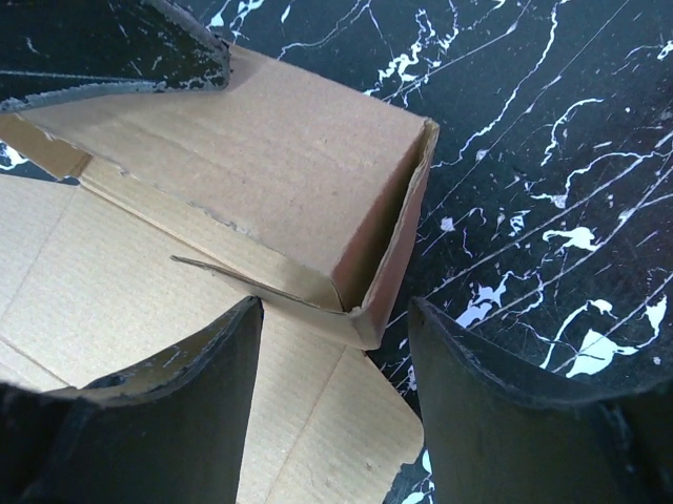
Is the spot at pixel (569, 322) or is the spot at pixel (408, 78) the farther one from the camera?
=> the spot at pixel (408, 78)
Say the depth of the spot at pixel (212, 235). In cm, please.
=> 20.4 cm
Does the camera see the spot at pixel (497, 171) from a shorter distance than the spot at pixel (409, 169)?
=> no
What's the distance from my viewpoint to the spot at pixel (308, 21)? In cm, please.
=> 21.5 cm
